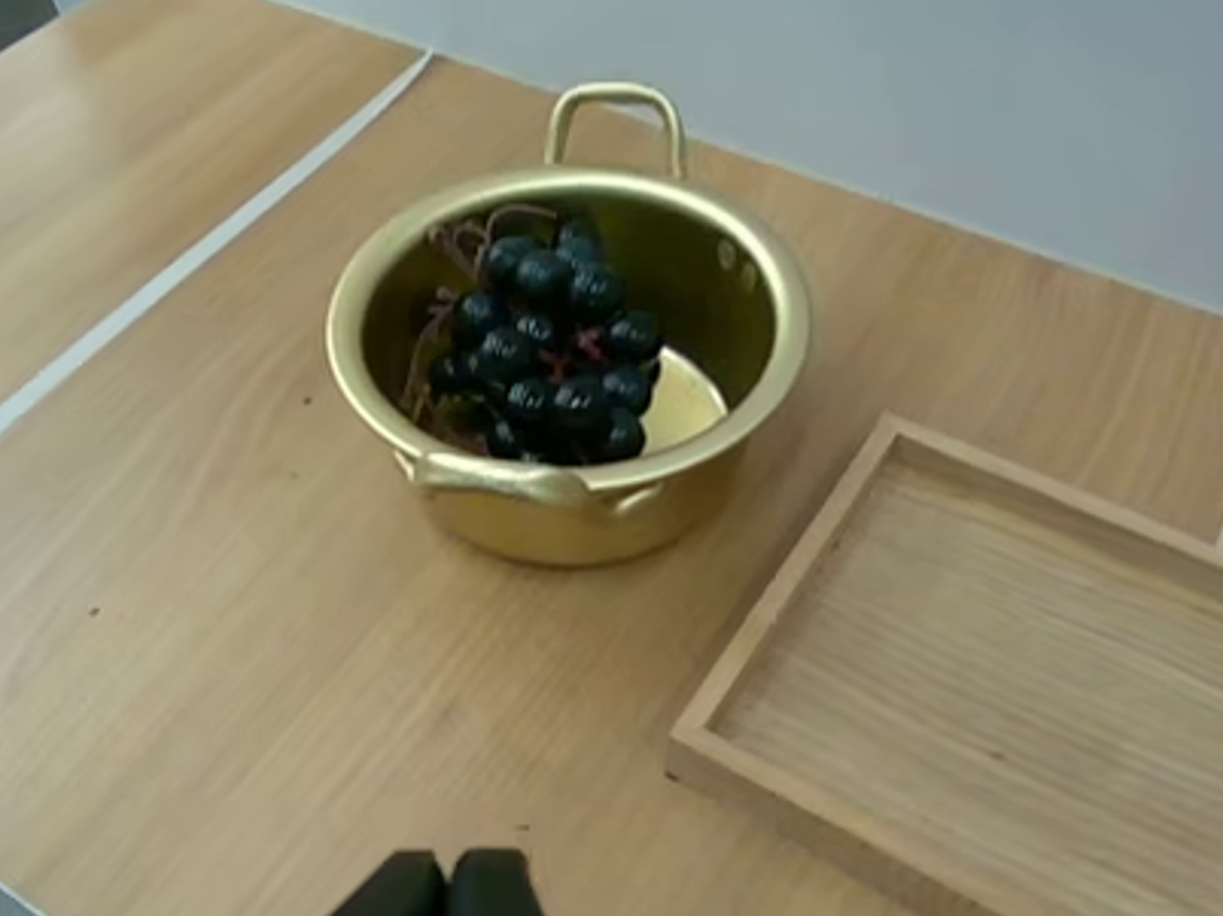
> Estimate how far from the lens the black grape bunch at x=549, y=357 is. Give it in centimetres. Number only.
42.2
